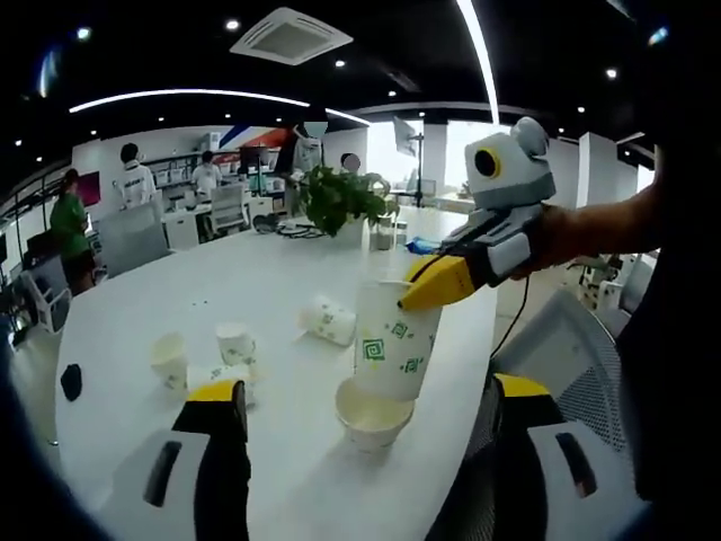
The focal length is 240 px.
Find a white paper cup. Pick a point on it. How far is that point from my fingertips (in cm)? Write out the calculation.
Where the fingertips would meet: pixel (361, 360), depth ≈ 12.4 cm
White paper cup: pixel (394, 340), depth ≈ 15.5 cm
Ahead = object depth − fingertip depth = 15.5 − 12.4 = 3.1 cm
Right of the fingertips ≈ 2.2 cm
Down from the fingertips ≈ -0.2 cm
Straight-line distance = √(ahead² + right² + down²) = √(3.1² + 2.2² + (-0.2)²) = 3.8 cm
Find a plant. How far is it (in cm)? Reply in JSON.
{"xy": [334, 197], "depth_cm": 77.1}
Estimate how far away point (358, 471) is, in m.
0.187
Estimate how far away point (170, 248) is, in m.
2.022
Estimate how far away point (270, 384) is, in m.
0.297
